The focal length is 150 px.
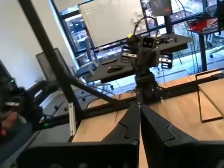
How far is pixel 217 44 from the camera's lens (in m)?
2.819

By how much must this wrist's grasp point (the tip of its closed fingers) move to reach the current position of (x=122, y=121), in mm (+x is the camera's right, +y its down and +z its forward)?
(-17, 0, -32)

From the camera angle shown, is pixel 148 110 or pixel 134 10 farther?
pixel 134 10

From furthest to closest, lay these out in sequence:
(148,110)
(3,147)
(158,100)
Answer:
1. (3,147)
2. (158,100)
3. (148,110)

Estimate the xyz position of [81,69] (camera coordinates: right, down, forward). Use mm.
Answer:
(-611, -300, 3177)

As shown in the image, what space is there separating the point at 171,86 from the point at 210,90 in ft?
1.293

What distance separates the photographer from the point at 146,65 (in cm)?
49.9

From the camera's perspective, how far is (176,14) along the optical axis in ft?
10.059

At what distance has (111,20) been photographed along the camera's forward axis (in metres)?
3.117

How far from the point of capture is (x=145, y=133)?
0.274 feet

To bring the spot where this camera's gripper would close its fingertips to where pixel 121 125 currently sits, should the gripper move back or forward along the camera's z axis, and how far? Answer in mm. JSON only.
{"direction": "back", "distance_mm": 36}

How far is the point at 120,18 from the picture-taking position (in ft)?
10.068

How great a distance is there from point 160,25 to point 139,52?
281.8 centimetres

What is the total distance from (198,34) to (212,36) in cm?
73.1

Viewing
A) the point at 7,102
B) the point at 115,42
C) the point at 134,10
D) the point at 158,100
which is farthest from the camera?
the point at 115,42

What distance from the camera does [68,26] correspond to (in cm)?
358.5

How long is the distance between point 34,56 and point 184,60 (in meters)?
3.160

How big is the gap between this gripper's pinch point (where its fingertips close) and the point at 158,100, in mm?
624

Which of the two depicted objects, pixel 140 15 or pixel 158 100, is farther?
pixel 140 15

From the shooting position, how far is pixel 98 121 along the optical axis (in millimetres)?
726

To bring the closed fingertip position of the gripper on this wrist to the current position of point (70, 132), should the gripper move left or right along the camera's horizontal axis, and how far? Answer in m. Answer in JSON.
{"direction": "left", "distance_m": 0.209}

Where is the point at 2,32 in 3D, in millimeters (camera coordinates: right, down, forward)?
(-1788, -845, 2670)

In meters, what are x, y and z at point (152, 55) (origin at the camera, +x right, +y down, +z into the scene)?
(0.129, -0.088, 0.463)

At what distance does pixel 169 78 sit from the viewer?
8.975 ft

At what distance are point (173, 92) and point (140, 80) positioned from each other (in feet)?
0.587

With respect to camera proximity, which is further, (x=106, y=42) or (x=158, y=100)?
(x=106, y=42)

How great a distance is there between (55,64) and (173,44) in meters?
0.794
